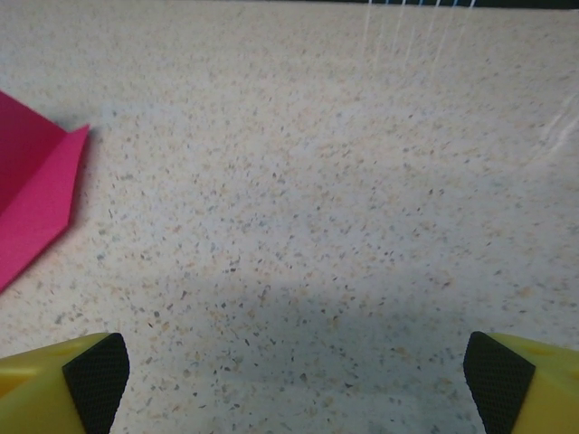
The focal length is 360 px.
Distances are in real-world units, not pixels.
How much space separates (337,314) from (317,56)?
247mm

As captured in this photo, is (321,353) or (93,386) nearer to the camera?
(93,386)

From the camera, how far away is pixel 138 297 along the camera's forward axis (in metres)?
0.179

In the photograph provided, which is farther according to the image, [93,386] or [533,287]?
[533,287]

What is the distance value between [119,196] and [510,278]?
23.0 cm

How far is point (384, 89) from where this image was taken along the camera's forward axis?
29.2 cm

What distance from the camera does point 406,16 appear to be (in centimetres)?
37.3

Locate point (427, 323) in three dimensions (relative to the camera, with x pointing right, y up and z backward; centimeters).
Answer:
(6.6, -5.0, -17.0)

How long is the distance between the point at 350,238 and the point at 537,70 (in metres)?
0.255

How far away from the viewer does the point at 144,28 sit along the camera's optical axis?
360mm

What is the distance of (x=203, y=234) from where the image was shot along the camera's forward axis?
0.666ft

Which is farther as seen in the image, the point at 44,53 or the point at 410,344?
the point at 44,53

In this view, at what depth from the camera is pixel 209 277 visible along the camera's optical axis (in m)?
0.187

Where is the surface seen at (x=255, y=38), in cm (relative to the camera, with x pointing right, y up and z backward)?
(-3.4, 17.8, -34.4)

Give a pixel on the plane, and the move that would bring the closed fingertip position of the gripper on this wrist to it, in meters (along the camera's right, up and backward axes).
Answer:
[32,193], offset (-0.161, 0.051, -0.123)

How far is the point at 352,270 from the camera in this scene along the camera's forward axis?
0.188 m

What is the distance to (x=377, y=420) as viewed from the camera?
0.145 meters

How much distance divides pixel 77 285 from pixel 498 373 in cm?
19.0
